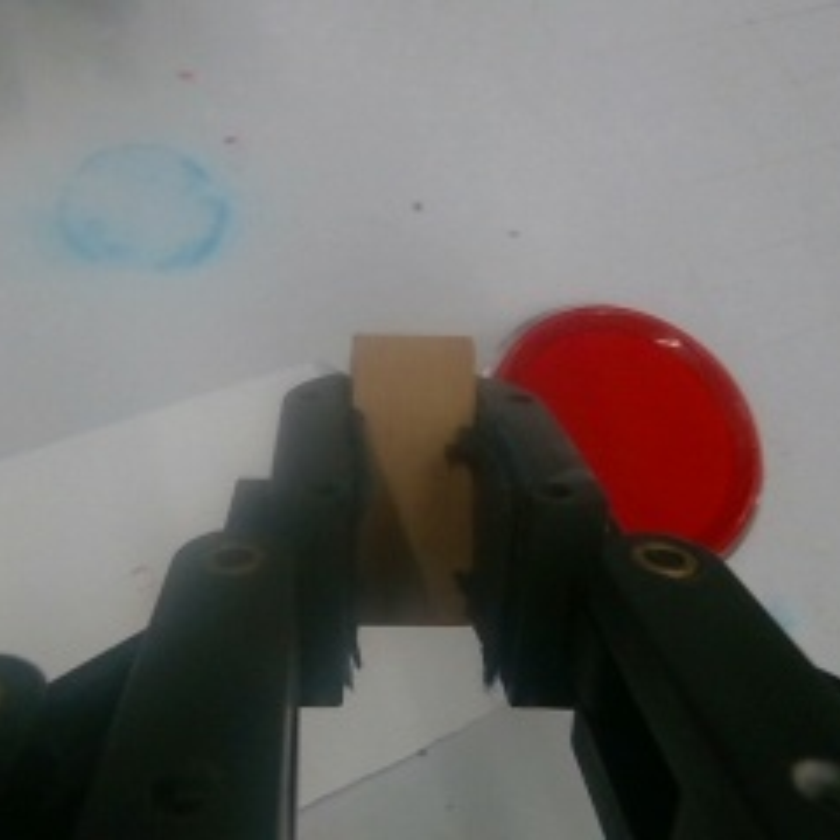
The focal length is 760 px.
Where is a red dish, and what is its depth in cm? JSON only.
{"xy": [635, 432], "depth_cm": 20.3}
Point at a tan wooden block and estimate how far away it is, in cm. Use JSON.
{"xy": [411, 449], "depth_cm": 9.5}
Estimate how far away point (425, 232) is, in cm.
23.3
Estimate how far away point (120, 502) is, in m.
0.191
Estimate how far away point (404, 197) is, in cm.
23.6
